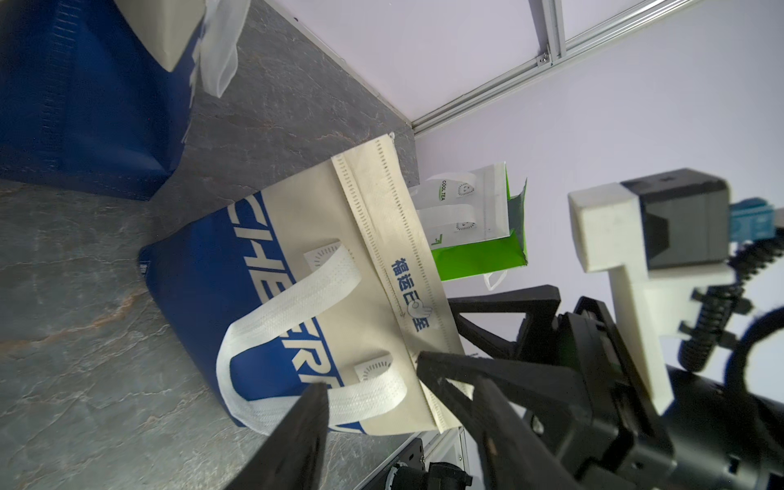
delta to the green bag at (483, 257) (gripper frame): Right by 12 centimetres / down by 10 centimetres / forward by 26 centimetres
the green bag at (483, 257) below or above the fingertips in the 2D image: Above
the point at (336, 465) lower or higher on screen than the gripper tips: Lower
